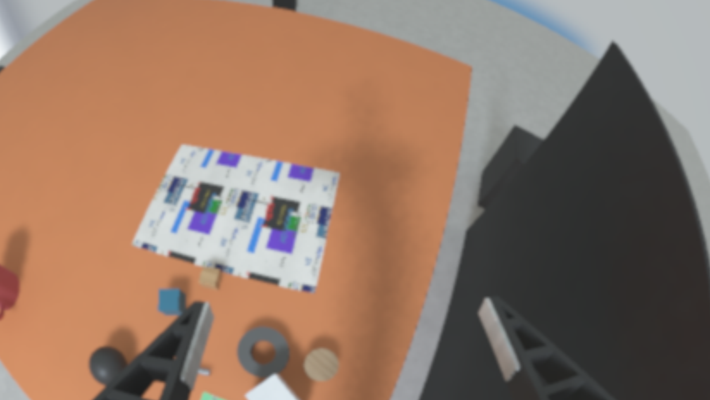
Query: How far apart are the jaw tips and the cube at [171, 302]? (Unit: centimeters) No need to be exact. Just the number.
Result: 35
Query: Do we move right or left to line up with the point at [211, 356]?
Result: left
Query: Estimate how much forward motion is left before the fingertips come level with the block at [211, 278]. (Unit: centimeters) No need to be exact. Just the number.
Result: 22
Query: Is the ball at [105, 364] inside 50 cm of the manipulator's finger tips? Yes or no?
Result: yes
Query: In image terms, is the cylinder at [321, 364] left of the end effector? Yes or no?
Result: yes
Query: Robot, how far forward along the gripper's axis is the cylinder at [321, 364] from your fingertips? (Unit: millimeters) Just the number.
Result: 135
